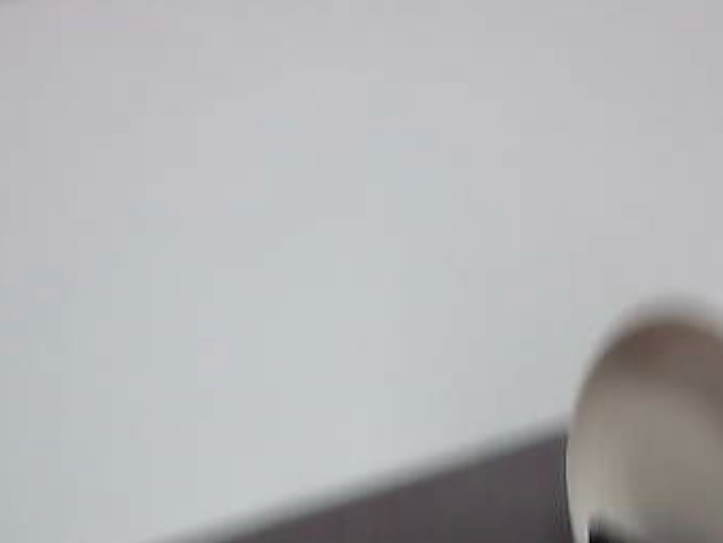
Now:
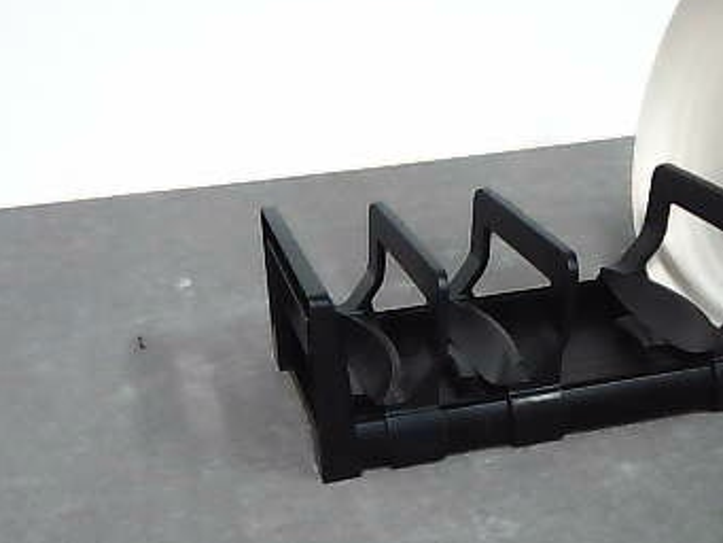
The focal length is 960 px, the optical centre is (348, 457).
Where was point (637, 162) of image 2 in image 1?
[574, 512]
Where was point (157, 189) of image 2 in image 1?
out of view
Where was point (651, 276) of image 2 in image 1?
out of view
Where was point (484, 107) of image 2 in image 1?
[433, 420]
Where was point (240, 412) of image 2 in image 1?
out of view
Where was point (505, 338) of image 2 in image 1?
out of view
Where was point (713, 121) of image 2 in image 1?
[630, 478]
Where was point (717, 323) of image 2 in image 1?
out of view
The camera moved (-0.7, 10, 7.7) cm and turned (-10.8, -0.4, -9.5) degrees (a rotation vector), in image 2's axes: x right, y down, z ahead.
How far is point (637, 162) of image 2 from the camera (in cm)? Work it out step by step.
Same point in image 1: (574, 512)
Lens distortion: small
Corrected for the turn = (574, 512) rotated by (10.8, 0.4, 9.5) degrees = (585, 369)
Shift in y = 369 - 162 = 207 px
Pixels from centre = 369 - 457 = -88 px
Depth = (focal length * move down - pixels from centre * move ahead) / shift = (960 * 10 - (-88) * 7.7) / 207 = (9600 - (-677.6)) / 207 = 10277.6 / 207 = 49.7 cm
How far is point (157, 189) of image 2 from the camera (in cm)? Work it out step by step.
Same point in image 1: out of view, so can't triangulate
Estimated depth ~ 74.3 cm
